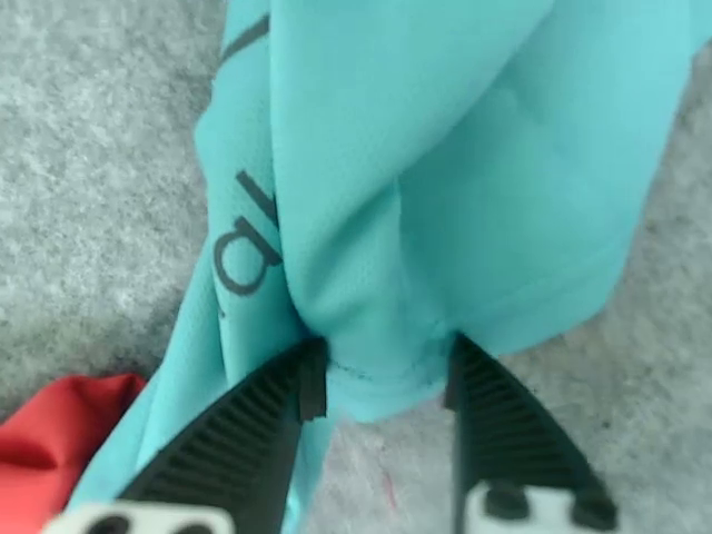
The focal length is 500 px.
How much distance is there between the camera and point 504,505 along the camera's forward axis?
0.244ft

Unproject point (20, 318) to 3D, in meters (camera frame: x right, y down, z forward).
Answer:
(-0.097, 0.015, 0.147)

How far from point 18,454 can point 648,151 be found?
167 millimetres

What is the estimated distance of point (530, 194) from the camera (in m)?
0.12

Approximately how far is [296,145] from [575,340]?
0.327 ft

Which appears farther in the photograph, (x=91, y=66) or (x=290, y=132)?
(x=91, y=66)

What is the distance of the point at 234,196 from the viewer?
101 mm

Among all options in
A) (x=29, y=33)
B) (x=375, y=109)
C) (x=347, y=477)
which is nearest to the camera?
(x=375, y=109)

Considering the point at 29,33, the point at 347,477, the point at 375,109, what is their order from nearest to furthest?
the point at 375,109, the point at 29,33, the point at 347,477

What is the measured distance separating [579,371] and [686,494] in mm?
59

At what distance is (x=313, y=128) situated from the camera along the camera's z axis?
93 millimetres

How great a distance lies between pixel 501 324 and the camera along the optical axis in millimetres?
132

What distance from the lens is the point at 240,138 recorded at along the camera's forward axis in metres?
0.10

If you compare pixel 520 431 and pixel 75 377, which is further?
pixel 75 377

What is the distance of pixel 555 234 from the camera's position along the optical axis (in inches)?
4.74

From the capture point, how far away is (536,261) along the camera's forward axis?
124 millimetres

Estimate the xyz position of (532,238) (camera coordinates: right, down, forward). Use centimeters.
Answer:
(4.3, -0.7, 12.1)

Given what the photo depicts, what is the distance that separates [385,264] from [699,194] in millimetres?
88

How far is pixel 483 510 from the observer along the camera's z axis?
2.88 inches

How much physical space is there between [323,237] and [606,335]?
0.09 meters

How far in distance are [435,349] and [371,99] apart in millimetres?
70

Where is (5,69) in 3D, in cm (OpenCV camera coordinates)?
(-8.8, -5.0, 12.6)

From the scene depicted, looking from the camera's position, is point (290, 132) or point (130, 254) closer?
point (290, 132)
